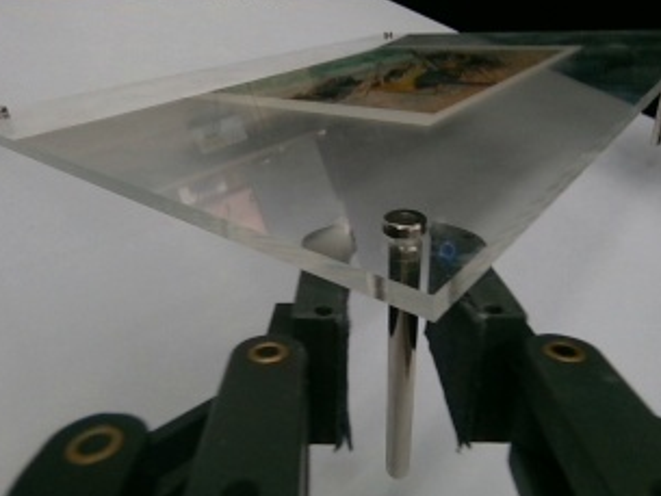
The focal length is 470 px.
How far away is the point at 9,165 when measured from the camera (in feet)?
0.667

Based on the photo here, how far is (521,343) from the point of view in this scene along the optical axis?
7.2 centimetres

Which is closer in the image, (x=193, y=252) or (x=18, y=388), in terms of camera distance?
(x=18, y=388)

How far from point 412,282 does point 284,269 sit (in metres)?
0.115

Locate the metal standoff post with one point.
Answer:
(402, 349)

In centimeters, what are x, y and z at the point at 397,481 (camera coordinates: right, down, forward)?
(1.8, 6.4, 12.7)

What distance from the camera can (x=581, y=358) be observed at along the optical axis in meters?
0.067

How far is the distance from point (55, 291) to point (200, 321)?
1.95 inches

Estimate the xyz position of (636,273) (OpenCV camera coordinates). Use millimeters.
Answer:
(145, 12, 218)

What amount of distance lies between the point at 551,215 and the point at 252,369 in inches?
8.83

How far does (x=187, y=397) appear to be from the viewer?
0.444 ft

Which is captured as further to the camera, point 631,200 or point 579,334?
point 631,200

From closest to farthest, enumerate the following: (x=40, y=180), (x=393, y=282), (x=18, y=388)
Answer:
(x=393, y=282) < (x=18, y=388) < (x=40, y=180)

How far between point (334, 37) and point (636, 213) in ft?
0.913

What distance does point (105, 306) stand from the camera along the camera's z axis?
0.509 feet

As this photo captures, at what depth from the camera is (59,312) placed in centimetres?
15.0

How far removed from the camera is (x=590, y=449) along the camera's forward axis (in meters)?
0.051

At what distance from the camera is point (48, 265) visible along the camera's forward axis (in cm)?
16.5
